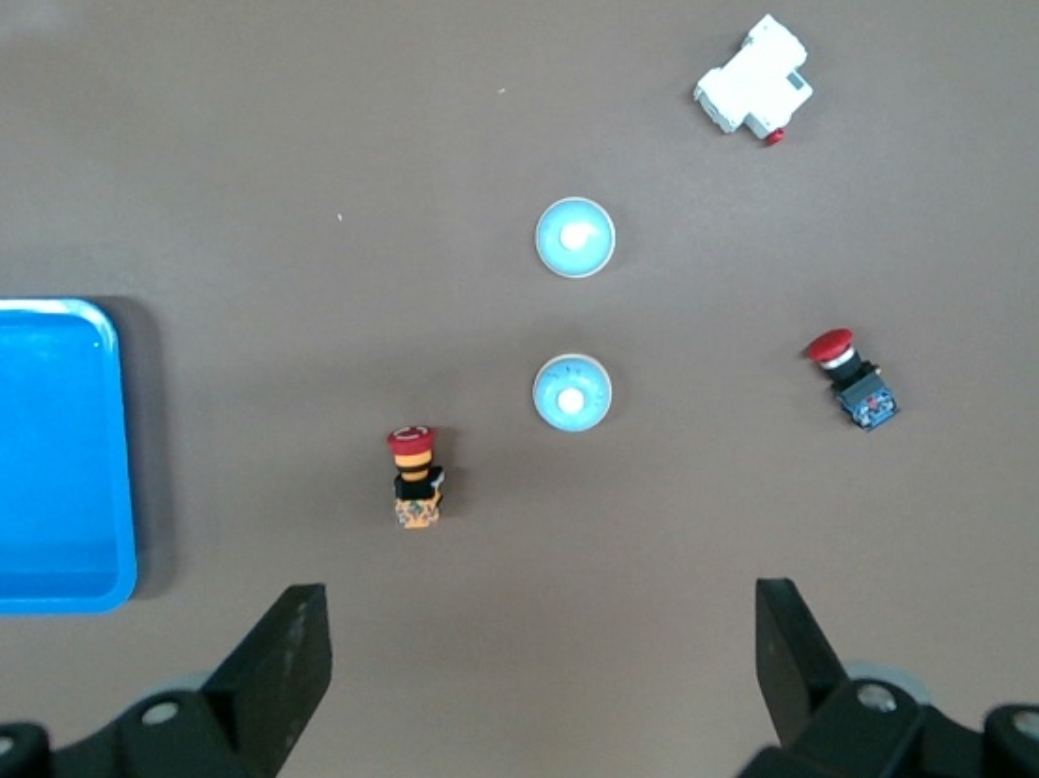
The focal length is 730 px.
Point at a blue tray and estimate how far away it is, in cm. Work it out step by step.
Location: (57, 478)
Opposite edges: (60, 300), (60, 612)
Apparent span = 612 - 300 = 312 px
True span ≈ 26.1 cm
Distance from the camera = focal length * true span / apparent span = 730 * 26.1 / 312 = 61.1 cm
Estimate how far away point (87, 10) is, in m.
0.579
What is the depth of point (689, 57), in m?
0.570
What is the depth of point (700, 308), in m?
0.591
